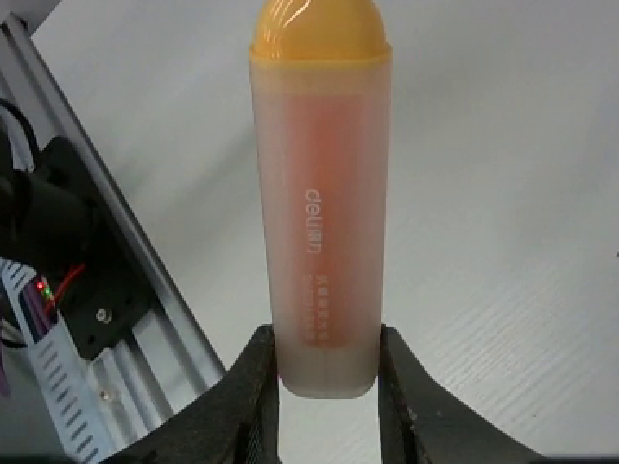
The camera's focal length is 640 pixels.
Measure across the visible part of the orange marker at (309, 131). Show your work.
True size ≈ 2.4 cm
Opposite edges: (258, 131), (388, 131)
Size in pixels = 388 − 258 = 130 px
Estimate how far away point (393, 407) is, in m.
0.103
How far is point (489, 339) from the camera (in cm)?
31.9
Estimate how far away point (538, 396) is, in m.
0.301
